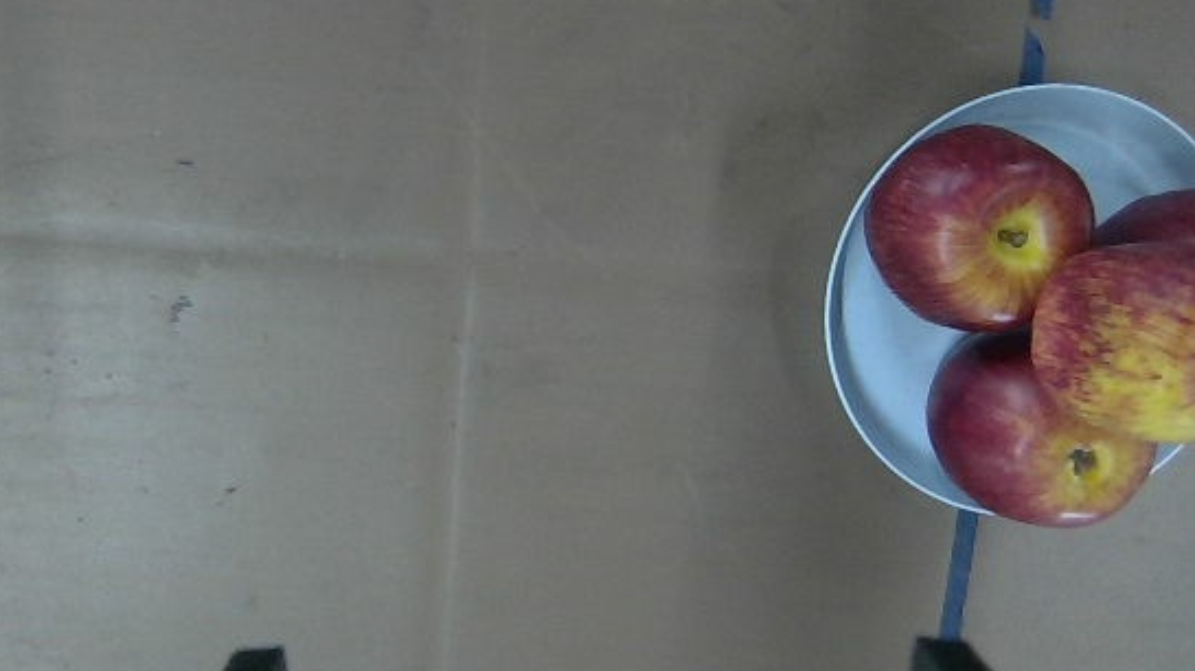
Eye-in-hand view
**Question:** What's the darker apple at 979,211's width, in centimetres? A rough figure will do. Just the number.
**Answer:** 7

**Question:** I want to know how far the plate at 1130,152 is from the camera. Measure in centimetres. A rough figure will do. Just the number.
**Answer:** 43

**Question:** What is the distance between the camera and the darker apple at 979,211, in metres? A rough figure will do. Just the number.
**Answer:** 0.36

